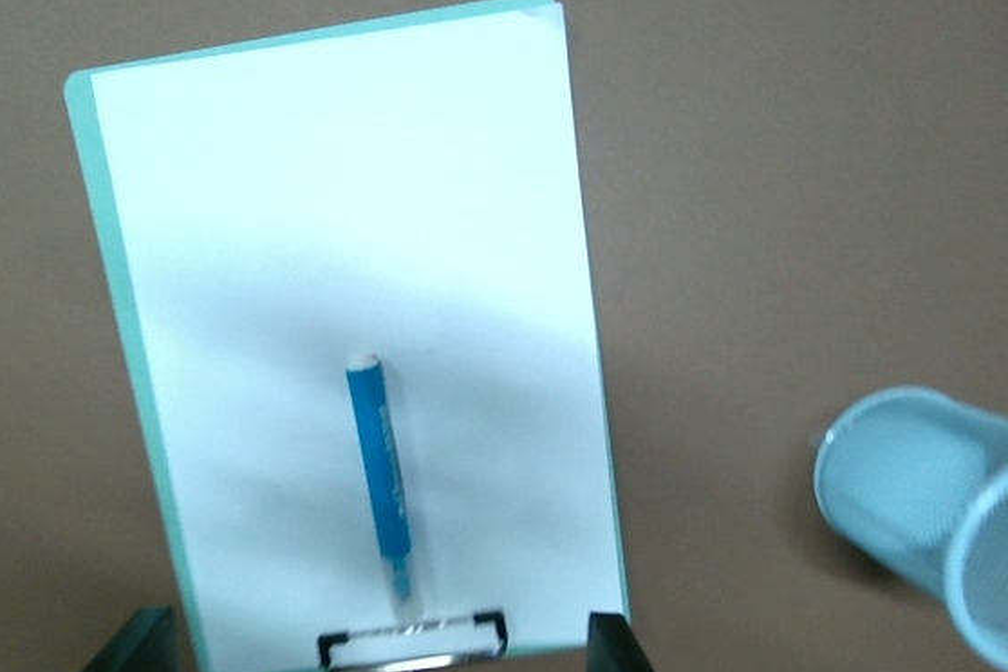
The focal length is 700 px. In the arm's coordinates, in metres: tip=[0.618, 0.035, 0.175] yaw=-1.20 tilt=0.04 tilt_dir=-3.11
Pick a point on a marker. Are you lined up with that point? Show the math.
Marker: at (380, 483)
Where the gripper would land: (412, 445)
Offset right in the picture ~ -0.016 m
Offset up in the picture ~ -0.015 m
Picture right, in the arm's axes = (cos(yaw), sin(yaw)) = (cos(-1.20), sin(-1.20)) = (0.362, -0.932)
Picture up, in the arm's axes = (-sin(yaw), cos(yaw)) = (0.932, 0.362)
Move = offset right * picture right + offset up * picture up = -0.016 * (0.362, -0.932) + (-0.015) * (0.932, 0.362) = (-0.020, 0.009) m
Target = tip + move = (0.618, 0.035) + (-0.020, 0.009) = (0.598, 0.044) m
Length of the move = sqrt((-0.020)**2 + 0.009**2) = 0.022 m
Lined up (within 0.02 m)? 0.022 >= 0.02, so no
